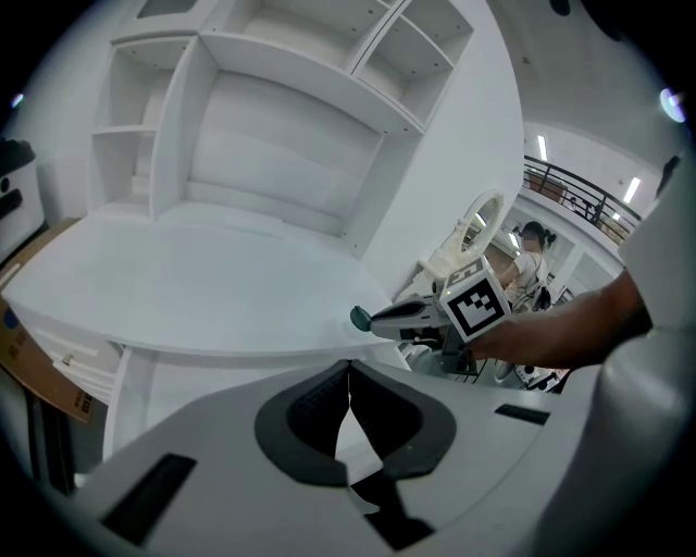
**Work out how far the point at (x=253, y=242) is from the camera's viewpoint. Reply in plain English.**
Roughly 0.426m.

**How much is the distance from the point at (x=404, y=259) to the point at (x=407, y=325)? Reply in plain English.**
0.987m

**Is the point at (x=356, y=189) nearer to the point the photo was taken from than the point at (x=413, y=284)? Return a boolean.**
True

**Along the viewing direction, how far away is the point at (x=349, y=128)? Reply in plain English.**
Close to 0.518m.

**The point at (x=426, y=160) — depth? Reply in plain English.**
That's 0.712m.

